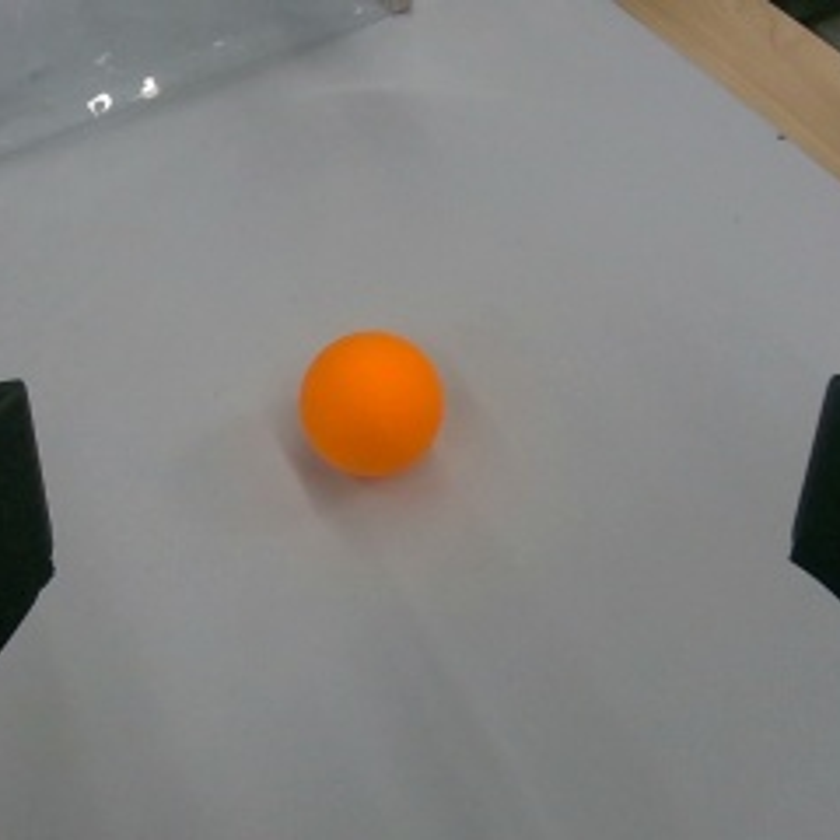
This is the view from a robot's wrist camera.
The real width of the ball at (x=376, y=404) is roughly 0.04 m.
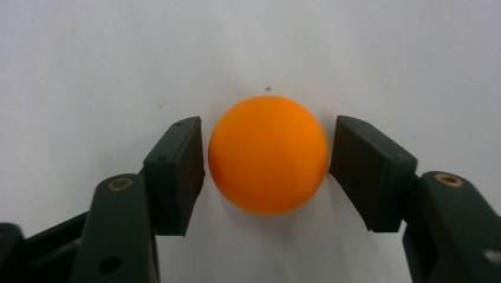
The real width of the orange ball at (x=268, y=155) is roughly 0.04 m.
